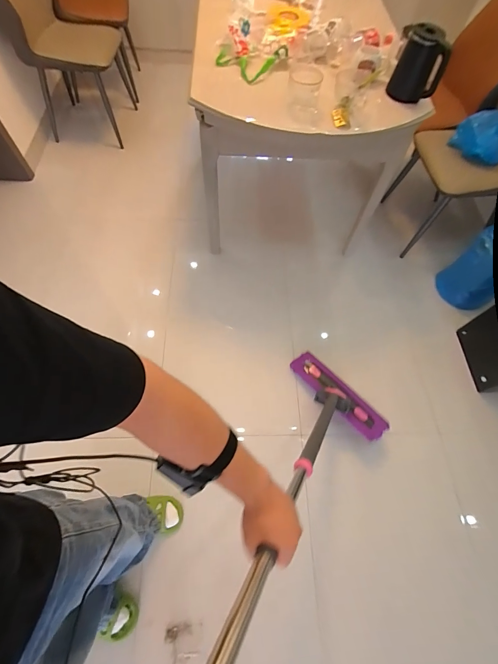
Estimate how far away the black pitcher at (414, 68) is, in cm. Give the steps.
Opposite edges: (431, 23), (407, 104)
Real size ≈ 28.2 cm
Size in pixels = √((431 - 407)² + (104 - 23)²) = 84 px
Focal length ≈ 310 px
Distance from the camera = focal length · real size / size in pixels = 310 · 28.2 / 84 = 104.1 cm
